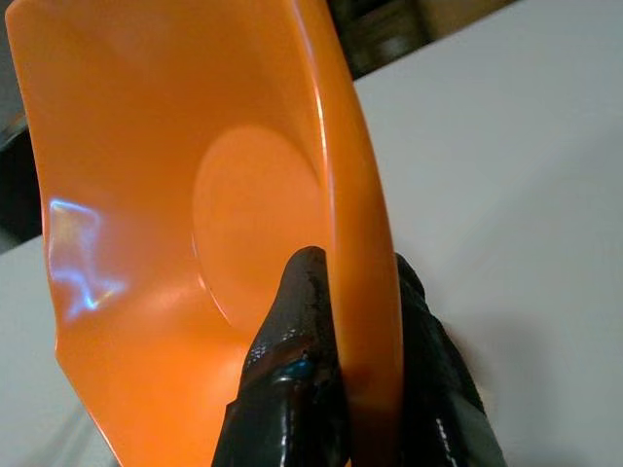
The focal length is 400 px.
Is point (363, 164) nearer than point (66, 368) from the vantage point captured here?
Yes

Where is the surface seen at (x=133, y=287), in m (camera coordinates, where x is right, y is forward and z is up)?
(-0.084, 0.186, -0.028)

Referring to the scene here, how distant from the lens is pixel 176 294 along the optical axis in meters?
0.182

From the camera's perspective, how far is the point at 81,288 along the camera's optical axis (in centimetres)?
18.8

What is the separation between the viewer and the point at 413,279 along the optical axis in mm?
75

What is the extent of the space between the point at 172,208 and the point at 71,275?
0.063 m

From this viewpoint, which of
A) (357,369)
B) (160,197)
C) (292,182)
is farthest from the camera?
(160,197)

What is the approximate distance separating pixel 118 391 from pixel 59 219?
0.083 meters

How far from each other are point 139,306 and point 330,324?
0.149 meters

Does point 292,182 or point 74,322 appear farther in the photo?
point 74,322

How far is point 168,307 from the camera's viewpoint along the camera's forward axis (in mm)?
182

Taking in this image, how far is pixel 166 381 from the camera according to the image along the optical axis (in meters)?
0.173

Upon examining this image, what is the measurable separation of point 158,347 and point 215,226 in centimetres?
6.5

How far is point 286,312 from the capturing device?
2.68 inches

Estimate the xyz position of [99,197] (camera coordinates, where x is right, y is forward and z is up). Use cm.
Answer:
(-9.5, 17.8, 1.4)

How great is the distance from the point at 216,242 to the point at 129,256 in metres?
0.049

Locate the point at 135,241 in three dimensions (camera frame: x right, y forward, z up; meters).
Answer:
(-0.081, 0.183, -0.006)

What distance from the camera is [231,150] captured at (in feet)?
0.469

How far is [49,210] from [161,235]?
0.176 ft

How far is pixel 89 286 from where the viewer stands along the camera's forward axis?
0.188 m

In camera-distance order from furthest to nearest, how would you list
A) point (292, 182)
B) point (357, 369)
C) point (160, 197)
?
point (160, 197) > point (292, 182) > point (357, 369)

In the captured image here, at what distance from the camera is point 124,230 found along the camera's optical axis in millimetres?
182

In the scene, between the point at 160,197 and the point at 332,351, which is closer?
the point at 332,351
